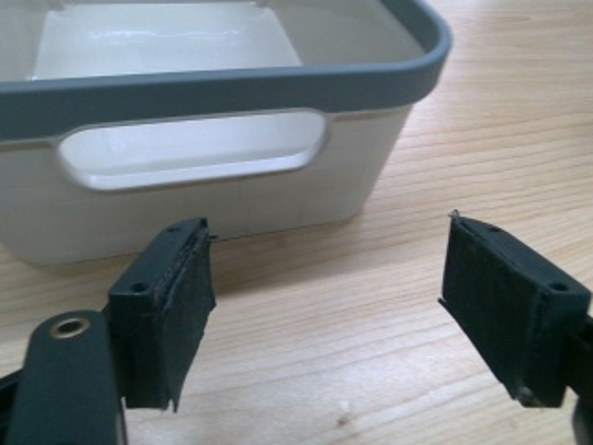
Prompt: the depth at the surface at (284, 353)?
Response: 0.158 meters

Prompt: What depth does the camera see the surface at (562, 154) at?
Response: 0.266 meters

Prompt: Work out how far the surface at (365, 171) is from the camera's viewpoint.
Response: 0.175 meters

